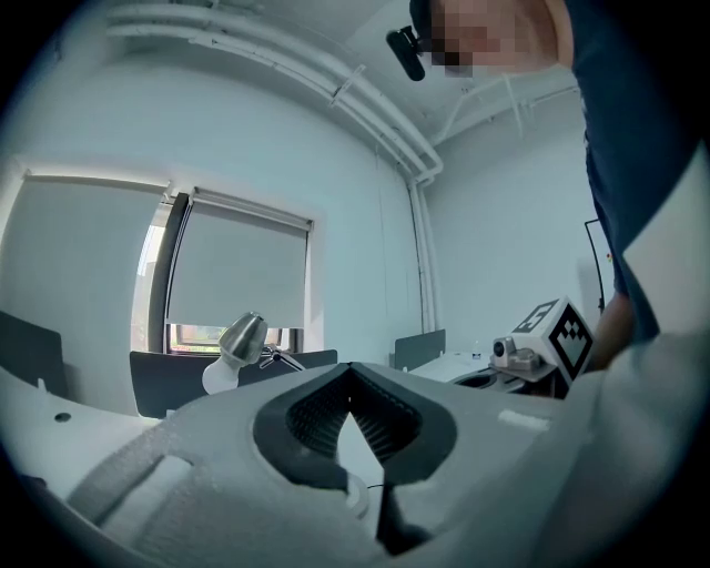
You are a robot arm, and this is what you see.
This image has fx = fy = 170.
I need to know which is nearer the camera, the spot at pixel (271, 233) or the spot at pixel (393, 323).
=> spot at pixel (271, 233)
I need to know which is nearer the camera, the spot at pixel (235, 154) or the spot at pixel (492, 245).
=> spot at pixel (235, 154)
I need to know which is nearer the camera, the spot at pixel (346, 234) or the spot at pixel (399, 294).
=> spot at pixel (346, 234)
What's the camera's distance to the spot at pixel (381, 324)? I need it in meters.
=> 1.101
